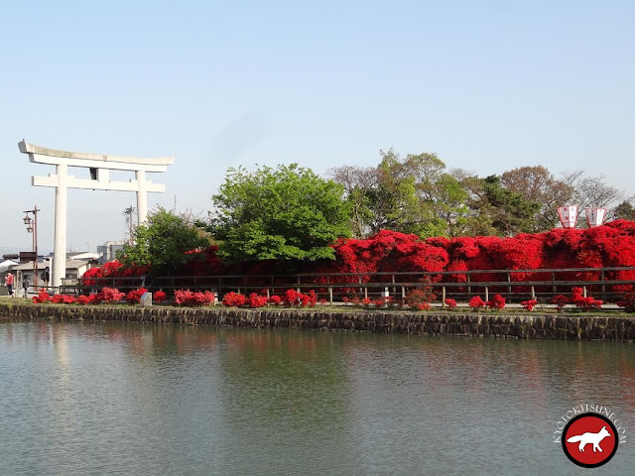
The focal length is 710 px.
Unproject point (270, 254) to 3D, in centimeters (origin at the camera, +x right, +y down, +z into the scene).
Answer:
(-205, 71, 3088)

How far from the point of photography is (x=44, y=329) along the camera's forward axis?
31109 millimetres

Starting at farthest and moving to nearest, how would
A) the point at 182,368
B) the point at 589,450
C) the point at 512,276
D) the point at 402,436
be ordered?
the point at 512,276
the point at 182,368
the point at 402,436
the point at 589,450

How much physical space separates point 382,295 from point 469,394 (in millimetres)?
15107

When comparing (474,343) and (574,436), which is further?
(474,343)

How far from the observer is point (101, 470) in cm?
1028

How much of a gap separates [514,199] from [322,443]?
49009mm

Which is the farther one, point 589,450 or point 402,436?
point 402,436

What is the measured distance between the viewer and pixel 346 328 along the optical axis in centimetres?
2619

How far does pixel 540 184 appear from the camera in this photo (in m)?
61.8

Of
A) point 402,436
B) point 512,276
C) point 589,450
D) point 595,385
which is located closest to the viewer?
point 589,450

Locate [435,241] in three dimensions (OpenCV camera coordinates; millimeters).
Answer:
(4921, 145, 29766)

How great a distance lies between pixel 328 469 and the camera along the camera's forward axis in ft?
33.3

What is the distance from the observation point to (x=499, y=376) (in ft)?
54.0

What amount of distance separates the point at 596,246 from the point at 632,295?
11.3 feet

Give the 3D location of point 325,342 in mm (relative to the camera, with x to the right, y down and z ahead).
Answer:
(279, 3468, 23562)

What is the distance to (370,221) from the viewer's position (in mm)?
48938

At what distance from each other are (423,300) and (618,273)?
22.3 ft

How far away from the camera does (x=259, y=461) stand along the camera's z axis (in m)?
10.6

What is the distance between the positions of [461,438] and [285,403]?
4.27 m

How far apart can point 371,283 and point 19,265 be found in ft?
178

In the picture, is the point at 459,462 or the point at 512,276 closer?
the point at 459,462

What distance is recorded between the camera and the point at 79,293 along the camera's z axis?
1641 inches
